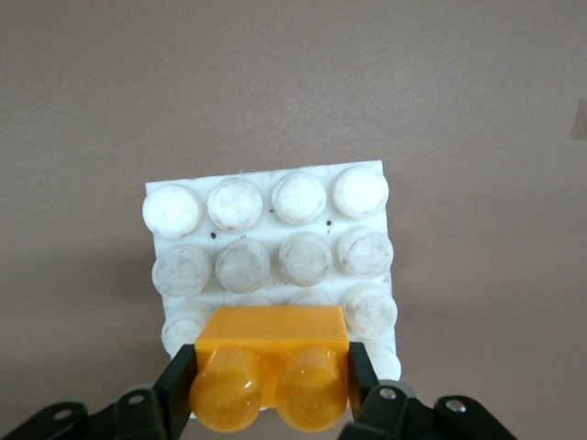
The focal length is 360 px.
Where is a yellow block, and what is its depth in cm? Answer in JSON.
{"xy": [278, 357], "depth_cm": 14.2}
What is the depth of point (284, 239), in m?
0.19
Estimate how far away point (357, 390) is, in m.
0.12
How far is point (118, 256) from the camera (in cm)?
19.6
